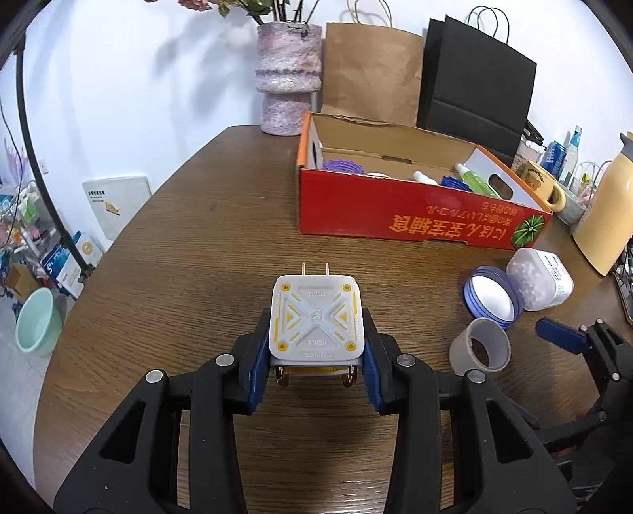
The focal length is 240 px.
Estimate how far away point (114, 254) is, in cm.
19.7
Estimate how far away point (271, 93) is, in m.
0.378
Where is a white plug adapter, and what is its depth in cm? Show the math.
Location: (317, 316)
Opposite edges: (270, 314), (362, 320)
Span in pixels = √((362 - 270)² + (320 - 314)²) = 92 px
Physical span ≈ 3.8 cm
Depth = focal length · physical span / span in pixels = 240 · 3.8 / 92 = 9.9 cm
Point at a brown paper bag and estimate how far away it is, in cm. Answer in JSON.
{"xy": [372, 67], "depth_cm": 37.4}
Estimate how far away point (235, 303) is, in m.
0.175
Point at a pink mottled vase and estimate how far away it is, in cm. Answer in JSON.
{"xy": [287, 75], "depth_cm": 35.2}
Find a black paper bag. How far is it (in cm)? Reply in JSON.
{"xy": [475, 75], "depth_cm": 30.7}
